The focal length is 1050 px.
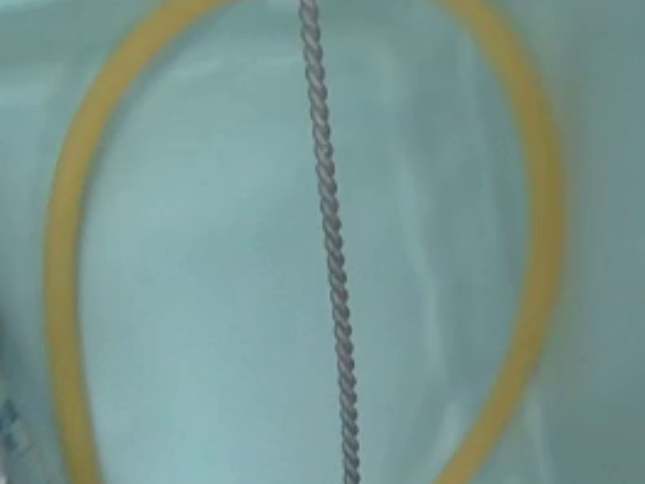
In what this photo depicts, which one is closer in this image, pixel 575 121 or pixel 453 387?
pixel 575 121

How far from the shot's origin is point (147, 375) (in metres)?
0.281

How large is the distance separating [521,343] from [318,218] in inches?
2.80

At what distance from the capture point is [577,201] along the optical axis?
221mm

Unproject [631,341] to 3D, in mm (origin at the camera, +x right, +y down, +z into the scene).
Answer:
(63, 20, 207)

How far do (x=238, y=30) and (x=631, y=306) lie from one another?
0.435 feet

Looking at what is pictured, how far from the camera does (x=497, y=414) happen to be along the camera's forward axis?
0.893 feet

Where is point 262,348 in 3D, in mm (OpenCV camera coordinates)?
(-16, 29, 287)

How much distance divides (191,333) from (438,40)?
10.0 cm

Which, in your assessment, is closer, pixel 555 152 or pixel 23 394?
pixel 555 152

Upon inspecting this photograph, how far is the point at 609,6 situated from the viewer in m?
0.196

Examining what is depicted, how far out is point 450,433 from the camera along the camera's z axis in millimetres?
293

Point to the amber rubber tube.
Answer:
(541, 150)

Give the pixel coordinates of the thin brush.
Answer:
(323, 145)

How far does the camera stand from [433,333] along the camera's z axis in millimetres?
295

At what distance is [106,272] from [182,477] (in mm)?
58

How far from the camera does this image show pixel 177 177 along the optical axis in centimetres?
28.8

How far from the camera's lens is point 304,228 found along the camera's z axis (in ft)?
0.956

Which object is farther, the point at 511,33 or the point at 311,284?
the point at 311,284
